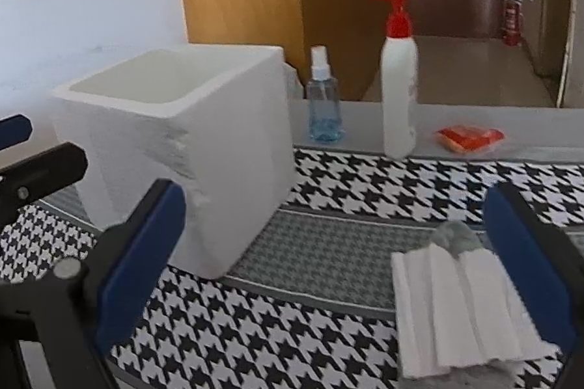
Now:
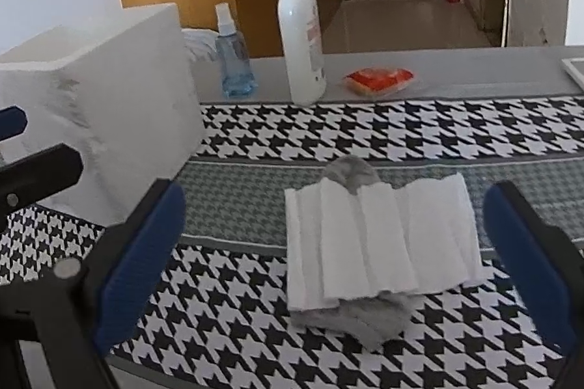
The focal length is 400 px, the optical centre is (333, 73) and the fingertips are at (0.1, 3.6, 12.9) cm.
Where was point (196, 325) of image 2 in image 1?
[299, 386]
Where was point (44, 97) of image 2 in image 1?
[145, 143]
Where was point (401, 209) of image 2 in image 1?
[502, 277]
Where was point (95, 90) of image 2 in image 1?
[201, 140]
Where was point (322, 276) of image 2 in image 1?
[435, 344]
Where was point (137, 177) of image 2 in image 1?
[231, 229]
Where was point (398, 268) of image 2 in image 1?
[504, 336]
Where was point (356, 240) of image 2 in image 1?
[465, 308]
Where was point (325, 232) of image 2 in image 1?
[436, 299]
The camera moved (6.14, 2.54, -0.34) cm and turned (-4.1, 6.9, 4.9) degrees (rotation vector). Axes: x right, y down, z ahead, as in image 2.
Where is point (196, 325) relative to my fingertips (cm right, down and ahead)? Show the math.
Match in image 1: (299, 386)
Lens distortion: too large to triangulate
Depth ≈ 22.0 cm
Right of the camera ≈ -9.2 cm
Down from the camera ≈ 17.1 cm
Offset = (right, down, depth) − fingertips = (-9.2, 17.1, 22.0) − (0.1, 3.6, 12.9) = (-9.3, 13.5, 9.1) cm
Between the fingers? no
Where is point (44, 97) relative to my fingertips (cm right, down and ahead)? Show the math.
Match in image 1: (145, 143)
Lens distortion: too large to triangulate
Depth ≈ 25.2 cm
Right of the camera ≈ -22.5 cm
Down from the camera ≈ 1.9 cm
Offset = (right, down, depth) − fingertips = (-22.5, 1.9, 25.2) − (0.1, 3.6, 12.9) = (-22.6, -1.7, 12.3) cm
Between the fingers? no
